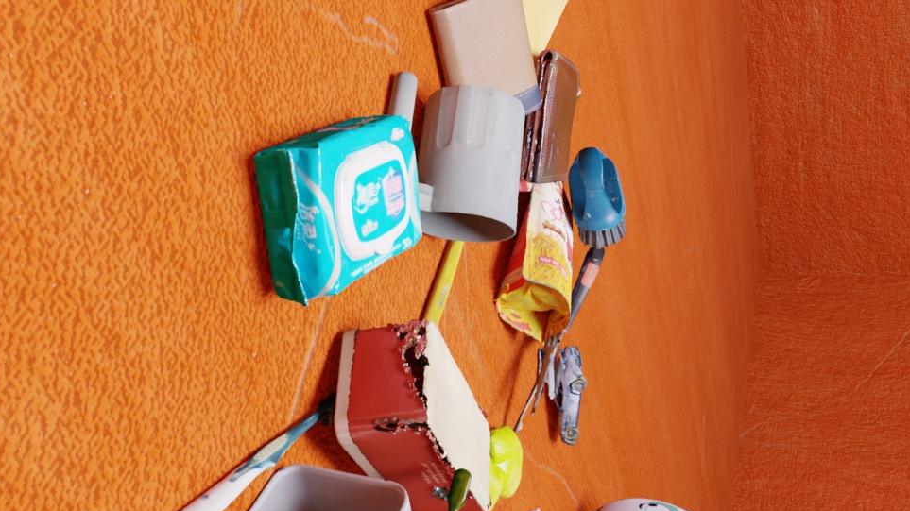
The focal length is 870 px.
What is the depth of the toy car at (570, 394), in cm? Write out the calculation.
Edge pixels: (570, 345), (570, 444)
Actual size across the line of sight ~ 11.4 cm
Apparent size = 444 - 345 = 99 px
Depth = focal length * actual size / apparent size = 870 * 11.4 / 99 = 100.2 cm
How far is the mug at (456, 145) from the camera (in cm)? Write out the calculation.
Edge pixels: (456, 85), (456, 240)
Actual size across the line of sight ~ 11.8 cm
Apparent size = 240 - 85 = 155 px
Depth = focal length * actual size / apparent size = 870 * 11.8 / 155 = 66.2 cm
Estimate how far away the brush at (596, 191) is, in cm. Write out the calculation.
Edge pixels: (589, 147), (604, 246)
Actual size across the line of sight ~ 10.7 cm
Apparent size = sqrt((604 - 589)**2 + (246 - 147)**2) = 100 px
Depth = focal length * actual size / apparent size = 870 * 10.7 / 100 = 93.1 cm
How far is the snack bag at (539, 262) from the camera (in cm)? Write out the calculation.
Edge pixels: (561, 183), (516, 330)
Actual size across the line of sight ~ 16.0 cm
Apparent size = sqrt((561 - 516)**2 + (330 - 183)**2) = 154 px
Depth = focal length * actual size / apparent size = 870 * 16.0 / 154 = 90.4 cm
